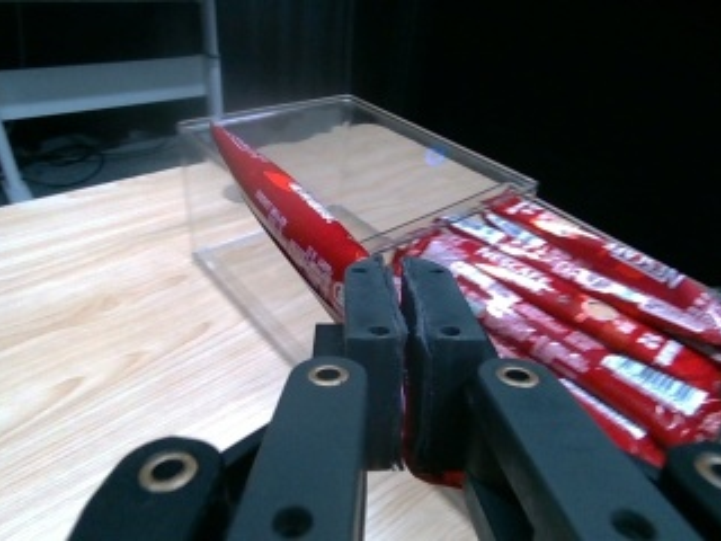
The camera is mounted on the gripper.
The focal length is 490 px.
The point at 217,312 — depth? In m, please. Round it. Tell me briefly. I'd estimate 0.35 meters.
How much farther from the viewer is the box located at 363,154 than the point at 625,350? In m, please. Round it. Tell me briefly. About 0.21 meters.
What depth would a depth sensor at the camera report for the point at 345,172? In m, please. Round it. Tell me briefly. Depth: 0.44 meters.
Find the depth of the point at 134,237. In m, please. Round it. Tell me briefly. It's about 0.40 meters away.
